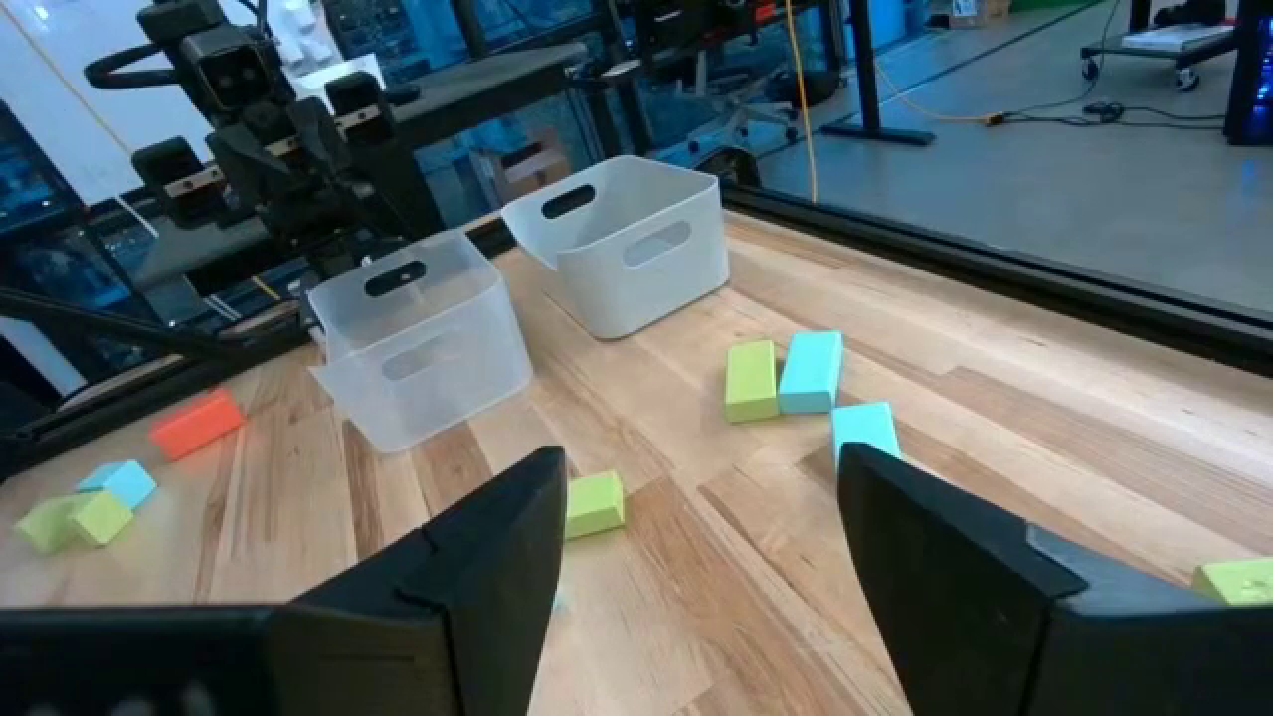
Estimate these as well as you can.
Prompt: 1.9 inches wide hole, the long green block at pixel column 752, row 364 pass or not
Response: Yep.

Prompt: Pick the farther one: the long green block at pixel column 752, row 364 or the cyan cube at pixel column 122, row 478.
Response: The cyan cube, by depth.

